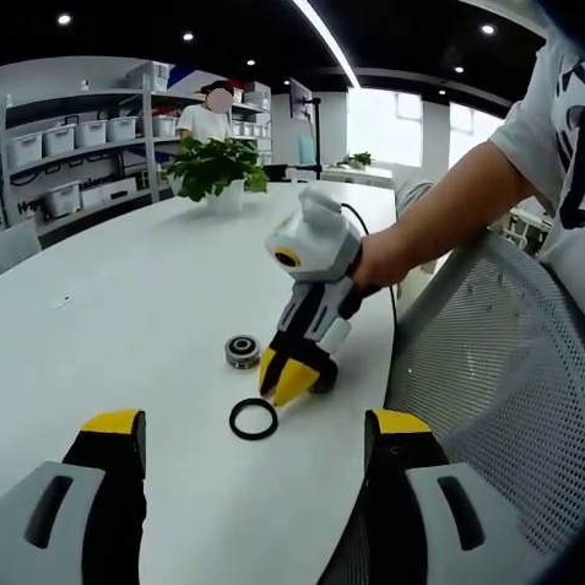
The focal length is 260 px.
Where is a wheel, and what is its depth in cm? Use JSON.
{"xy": [326, 382], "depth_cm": 25.5}
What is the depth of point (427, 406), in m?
0.22
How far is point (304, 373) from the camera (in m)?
0.23
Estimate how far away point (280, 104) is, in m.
4.57
